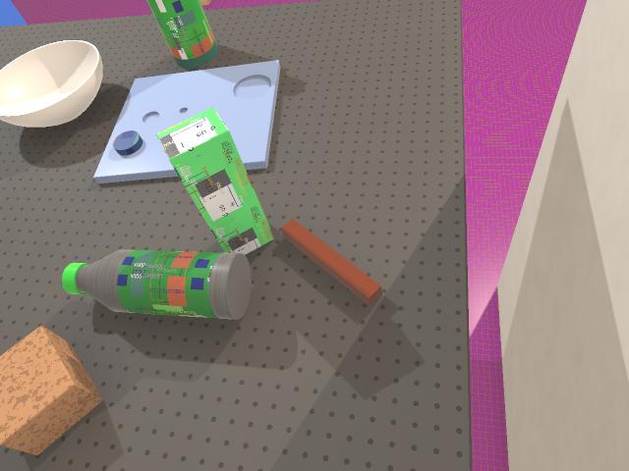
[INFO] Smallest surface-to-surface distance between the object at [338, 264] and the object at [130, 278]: 5cm
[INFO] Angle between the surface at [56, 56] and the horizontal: 64°
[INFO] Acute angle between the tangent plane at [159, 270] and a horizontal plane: 7°
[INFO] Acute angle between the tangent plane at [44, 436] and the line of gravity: 0°
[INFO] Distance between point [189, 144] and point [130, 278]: 13cm
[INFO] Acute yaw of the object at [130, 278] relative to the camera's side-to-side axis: 8°
